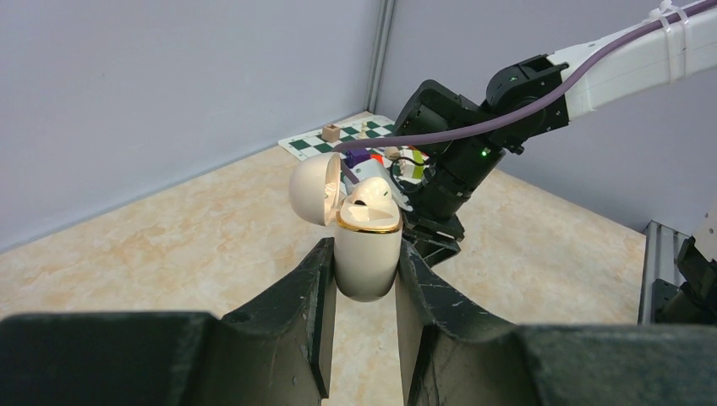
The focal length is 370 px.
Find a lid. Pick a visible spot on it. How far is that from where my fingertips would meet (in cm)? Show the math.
Where the fingertips would meet: at (364, 250), depth ≈ 14.9 cm
Lid: at (314, 182), depth ≈ 11.2 cm
Forward = object depth − fingertip depth = 11.2 − 14.9 = -3.7 cm
Right of the fingertips ≈ -1.5 cm
Down from the fingertips ≈ -2.6 cm
Distance = √(forward² + right² + down²) = √((-3.7)² + (-1.5)² + (-2.6)²) = 4.8 cm
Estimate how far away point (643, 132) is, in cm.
71.1
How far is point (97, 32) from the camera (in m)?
0.463
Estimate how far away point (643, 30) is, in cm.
32.2
